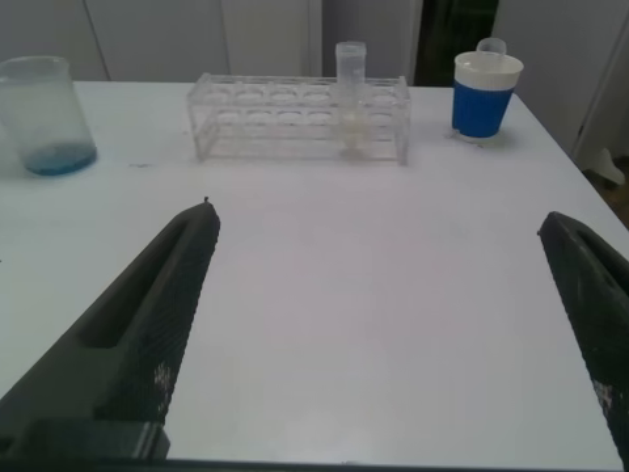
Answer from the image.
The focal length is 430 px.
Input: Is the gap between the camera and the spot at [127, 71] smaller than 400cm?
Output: Yep
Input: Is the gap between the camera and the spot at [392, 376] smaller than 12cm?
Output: Nope
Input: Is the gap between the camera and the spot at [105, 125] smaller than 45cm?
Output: Nope
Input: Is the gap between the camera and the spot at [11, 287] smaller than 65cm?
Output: Yep
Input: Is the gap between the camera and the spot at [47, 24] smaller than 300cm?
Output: Yep
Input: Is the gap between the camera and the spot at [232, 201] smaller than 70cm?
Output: Yep
